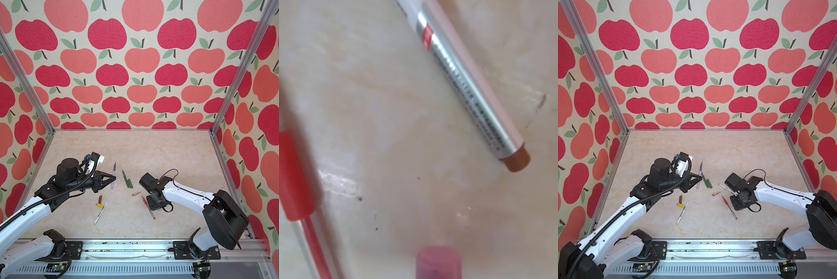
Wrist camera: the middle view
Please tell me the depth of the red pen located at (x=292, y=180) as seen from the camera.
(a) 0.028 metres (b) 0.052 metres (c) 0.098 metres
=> (c) 0.098 metres
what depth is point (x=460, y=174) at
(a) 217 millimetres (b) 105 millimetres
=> (b) 105 millimetres
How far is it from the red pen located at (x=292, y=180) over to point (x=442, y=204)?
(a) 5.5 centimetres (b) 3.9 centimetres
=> (a) 5.5 centimetres
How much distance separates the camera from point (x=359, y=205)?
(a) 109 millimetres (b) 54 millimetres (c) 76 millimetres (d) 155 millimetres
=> (a) 109 millimetres
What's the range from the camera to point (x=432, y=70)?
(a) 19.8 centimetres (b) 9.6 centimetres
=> (b) 9.6 centimetres
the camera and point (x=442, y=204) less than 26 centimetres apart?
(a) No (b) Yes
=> (b) Yes
